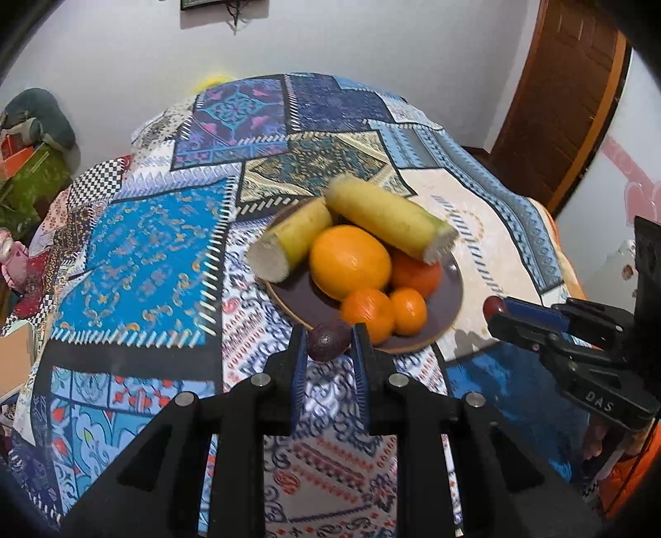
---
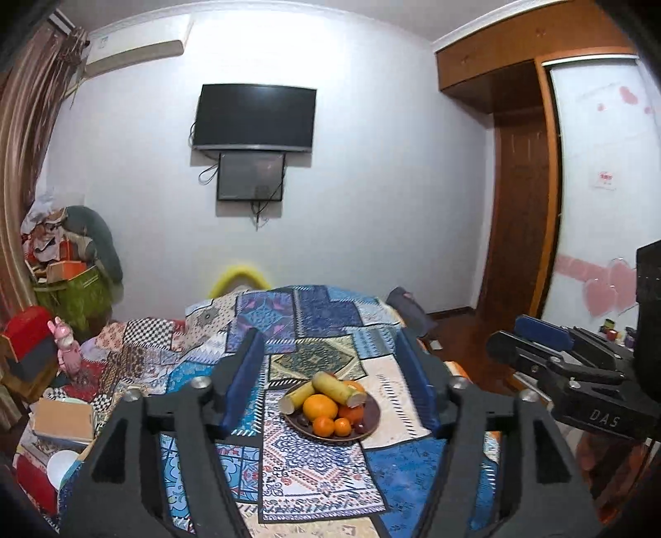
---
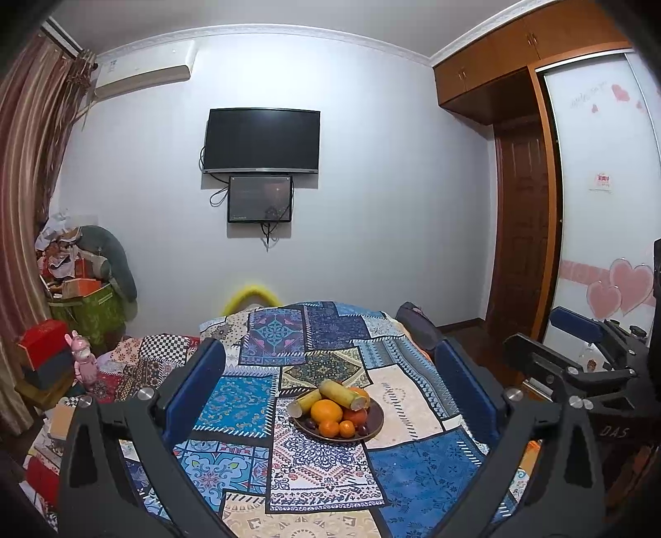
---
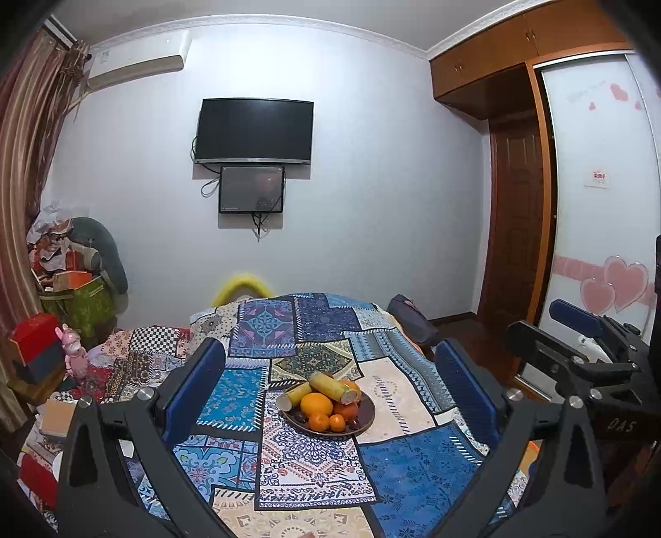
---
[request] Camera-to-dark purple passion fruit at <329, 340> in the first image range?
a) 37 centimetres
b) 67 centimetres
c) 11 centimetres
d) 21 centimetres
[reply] c)
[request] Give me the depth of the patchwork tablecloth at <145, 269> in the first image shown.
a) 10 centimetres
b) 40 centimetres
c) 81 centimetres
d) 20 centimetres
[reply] d)
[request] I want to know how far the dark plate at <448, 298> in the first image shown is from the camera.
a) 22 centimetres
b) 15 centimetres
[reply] a)
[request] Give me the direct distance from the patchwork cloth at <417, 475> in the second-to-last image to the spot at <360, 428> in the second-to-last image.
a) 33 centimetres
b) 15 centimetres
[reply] b)
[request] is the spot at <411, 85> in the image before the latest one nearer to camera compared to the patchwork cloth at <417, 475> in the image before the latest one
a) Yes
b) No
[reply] b)
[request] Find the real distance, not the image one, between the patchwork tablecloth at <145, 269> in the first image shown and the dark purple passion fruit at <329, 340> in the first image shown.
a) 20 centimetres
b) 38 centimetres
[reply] a)
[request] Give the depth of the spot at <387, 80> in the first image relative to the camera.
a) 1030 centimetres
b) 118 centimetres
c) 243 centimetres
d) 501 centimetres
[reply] b)
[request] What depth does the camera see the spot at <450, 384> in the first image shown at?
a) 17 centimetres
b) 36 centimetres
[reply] a)
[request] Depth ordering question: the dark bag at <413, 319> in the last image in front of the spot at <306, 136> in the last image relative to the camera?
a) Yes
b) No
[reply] b)
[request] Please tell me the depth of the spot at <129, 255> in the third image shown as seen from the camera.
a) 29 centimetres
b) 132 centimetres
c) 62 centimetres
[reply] b)
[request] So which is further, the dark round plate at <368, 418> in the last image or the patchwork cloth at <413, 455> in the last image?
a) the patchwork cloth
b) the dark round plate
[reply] b)
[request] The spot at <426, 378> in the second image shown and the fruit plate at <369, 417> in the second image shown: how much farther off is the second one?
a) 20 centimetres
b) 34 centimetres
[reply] b)
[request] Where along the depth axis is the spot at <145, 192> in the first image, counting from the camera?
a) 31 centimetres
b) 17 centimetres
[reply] a)
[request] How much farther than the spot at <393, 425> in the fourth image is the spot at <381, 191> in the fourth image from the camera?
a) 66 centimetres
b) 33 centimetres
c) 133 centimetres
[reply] c)
